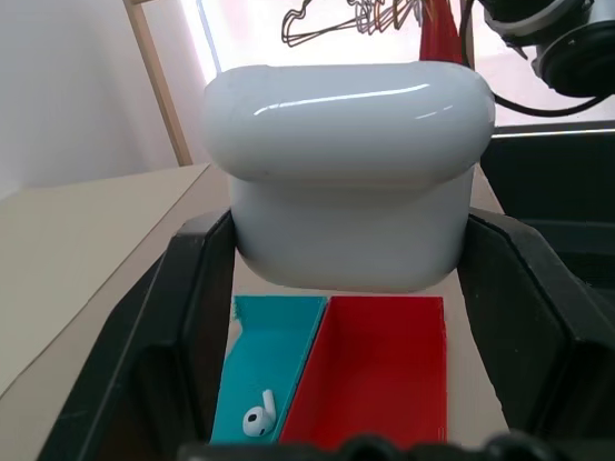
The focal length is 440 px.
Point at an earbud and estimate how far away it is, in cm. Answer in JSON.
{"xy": [260, 419], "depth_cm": 23.7}
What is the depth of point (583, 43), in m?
0.265
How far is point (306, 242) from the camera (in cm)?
9.2
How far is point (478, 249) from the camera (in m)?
0.087
